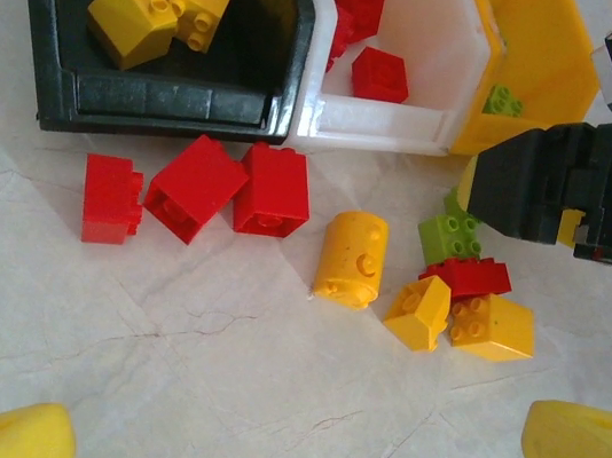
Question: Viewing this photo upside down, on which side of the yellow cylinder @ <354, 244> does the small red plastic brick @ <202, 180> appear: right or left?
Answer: Right.

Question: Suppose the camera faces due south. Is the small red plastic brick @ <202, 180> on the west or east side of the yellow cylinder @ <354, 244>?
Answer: East.

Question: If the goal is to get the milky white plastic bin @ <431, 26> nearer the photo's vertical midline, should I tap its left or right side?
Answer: Right.

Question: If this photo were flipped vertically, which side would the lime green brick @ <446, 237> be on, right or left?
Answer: Right.

